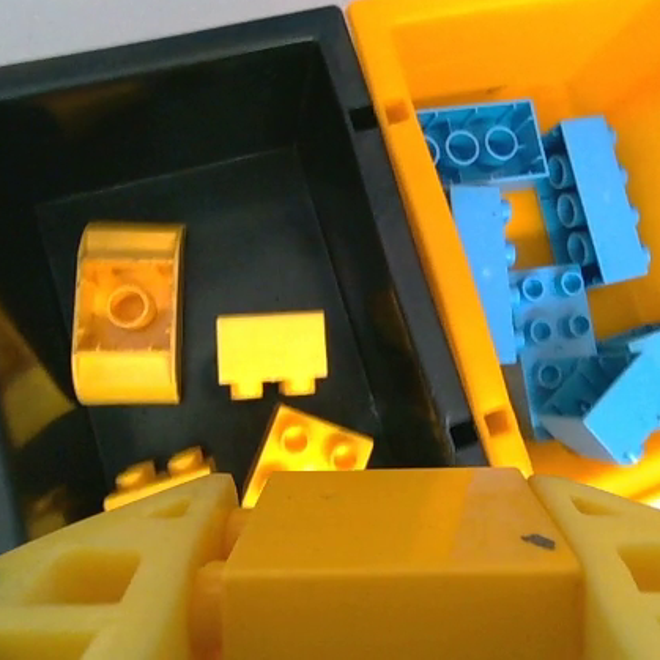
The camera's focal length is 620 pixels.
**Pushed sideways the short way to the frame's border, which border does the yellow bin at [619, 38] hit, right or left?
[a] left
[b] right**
b

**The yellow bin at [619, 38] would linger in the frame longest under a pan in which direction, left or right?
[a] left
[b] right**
b

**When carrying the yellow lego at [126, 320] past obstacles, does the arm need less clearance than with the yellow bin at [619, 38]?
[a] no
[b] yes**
b

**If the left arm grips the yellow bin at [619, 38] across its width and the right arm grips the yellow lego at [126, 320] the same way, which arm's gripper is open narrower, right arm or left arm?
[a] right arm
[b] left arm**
a

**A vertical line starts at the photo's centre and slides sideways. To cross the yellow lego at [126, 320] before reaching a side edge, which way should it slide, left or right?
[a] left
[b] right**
a

